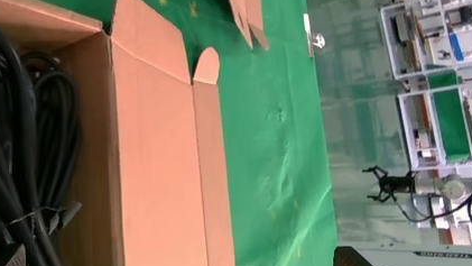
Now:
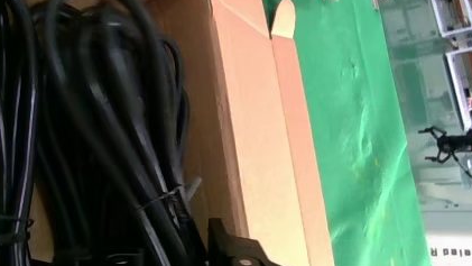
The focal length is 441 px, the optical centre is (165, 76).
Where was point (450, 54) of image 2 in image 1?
[401, 96]
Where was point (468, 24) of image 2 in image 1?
[419, 68]
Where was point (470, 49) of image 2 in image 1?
[420, 93]
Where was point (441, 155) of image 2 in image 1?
[382, 194]
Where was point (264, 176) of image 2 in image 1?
[159, 217]
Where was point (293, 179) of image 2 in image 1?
[199, 218]
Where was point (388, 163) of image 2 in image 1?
[309, 204]
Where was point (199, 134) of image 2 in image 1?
[90, 177]
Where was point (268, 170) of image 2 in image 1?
[167, 210]
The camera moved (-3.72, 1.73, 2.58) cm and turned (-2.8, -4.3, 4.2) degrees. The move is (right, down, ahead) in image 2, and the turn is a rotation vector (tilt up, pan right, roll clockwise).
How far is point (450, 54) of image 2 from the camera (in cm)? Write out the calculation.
Same point in image 1: (401, 96)
Lens distortion: small
Without the rotation = (401, 96) rotated by (2.8, 4.3, -4.2) degrees = (445, 55)
Shift in x = 445 - 450 = -5 px, too small to triangulate
Estimated depth ≈ 452.7 cm
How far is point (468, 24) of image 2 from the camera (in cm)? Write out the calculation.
Same point in image 1: (419, 68)
Lens distortion: small
Without the rotation = (419, 68) rotated by (2.8, 4.3, -4.2) degrees = (464, 25)
Shift in x = 464 - 468 = -4 px, too small to triangulate
Estimated depth ≈ 444.1 cm
